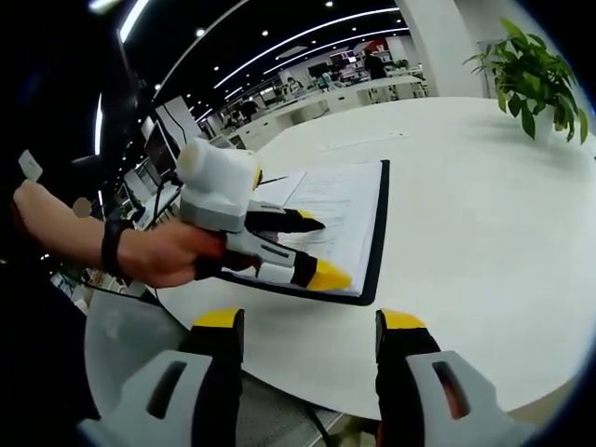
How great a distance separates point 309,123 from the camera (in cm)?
102.1

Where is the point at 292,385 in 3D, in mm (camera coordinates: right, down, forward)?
(-13, 160, 154)

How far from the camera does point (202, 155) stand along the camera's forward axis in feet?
0.413

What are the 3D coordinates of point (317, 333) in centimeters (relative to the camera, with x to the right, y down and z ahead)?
(1.3, 11.4, 19.1)

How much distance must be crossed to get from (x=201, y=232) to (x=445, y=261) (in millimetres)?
258

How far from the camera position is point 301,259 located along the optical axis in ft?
0.609

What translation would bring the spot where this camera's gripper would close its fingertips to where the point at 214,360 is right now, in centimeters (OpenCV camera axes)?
(-3.7, -1.3, -7.1)

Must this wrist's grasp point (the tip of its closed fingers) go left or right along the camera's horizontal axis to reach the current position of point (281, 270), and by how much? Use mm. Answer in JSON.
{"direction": "left", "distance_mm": 25}

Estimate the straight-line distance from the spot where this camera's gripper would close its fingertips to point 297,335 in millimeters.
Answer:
94

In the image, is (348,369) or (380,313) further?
(348,369)

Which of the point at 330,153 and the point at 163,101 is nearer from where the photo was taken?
the point at 330,153

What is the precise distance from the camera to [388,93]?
11.246 feet

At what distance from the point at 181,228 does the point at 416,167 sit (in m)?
0.395

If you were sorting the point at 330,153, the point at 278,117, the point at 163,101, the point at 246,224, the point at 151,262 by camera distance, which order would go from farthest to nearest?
the point at 163,101
the point at 278,117
the point at 330,153
the point at 246,224
the point at 151,262

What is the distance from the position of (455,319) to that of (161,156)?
904 mm

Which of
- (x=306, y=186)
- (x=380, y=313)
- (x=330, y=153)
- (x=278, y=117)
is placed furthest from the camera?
(x=278, y=117)

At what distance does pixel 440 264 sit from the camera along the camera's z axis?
0.184 meters

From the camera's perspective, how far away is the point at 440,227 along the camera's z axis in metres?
0.216

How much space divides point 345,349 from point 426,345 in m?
0.125

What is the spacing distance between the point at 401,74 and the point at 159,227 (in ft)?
17.588

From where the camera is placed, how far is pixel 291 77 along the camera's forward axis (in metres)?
4.631

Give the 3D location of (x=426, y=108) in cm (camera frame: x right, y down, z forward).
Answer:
(49.9, -49.1, 58.3)

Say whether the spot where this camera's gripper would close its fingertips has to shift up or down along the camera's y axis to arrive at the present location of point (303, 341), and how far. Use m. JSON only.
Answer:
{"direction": "down", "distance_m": 0.061}

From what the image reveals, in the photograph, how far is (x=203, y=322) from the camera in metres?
0.081

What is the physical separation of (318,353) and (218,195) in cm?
17.9

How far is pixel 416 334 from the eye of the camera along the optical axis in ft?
0.236

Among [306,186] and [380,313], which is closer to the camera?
[380,313]
